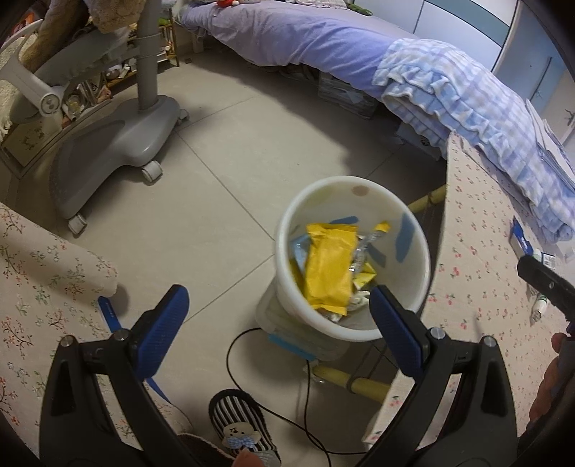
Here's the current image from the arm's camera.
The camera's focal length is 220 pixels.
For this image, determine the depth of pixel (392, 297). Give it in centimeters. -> Looks like 9.1cm.
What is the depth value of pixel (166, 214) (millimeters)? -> Approximately 550mm.
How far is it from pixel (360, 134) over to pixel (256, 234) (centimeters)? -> They're about 58.2cm apart.
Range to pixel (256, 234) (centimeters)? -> Around 54.8cm.
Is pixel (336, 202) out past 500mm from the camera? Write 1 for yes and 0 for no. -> 0
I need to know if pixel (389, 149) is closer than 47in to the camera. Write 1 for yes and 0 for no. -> 1
